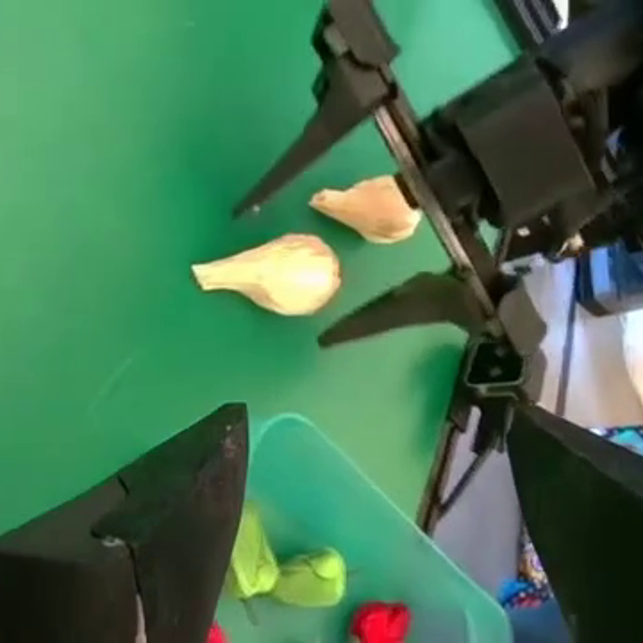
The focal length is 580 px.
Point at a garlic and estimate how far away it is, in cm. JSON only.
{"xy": [281, 274], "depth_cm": 27.0}
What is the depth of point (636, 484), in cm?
7.1
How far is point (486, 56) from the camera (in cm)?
56.5
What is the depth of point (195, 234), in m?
0.275
